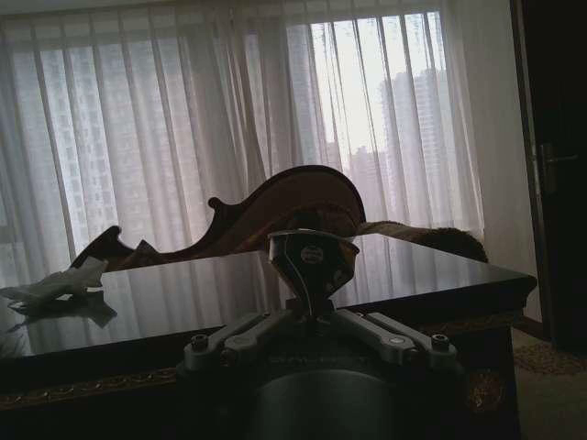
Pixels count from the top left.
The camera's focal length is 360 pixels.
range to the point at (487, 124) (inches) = 78.8
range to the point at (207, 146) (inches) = 97.7
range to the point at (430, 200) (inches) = 103.5
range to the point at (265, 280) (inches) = 18.4
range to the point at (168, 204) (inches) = 97.4
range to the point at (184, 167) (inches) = 97.4
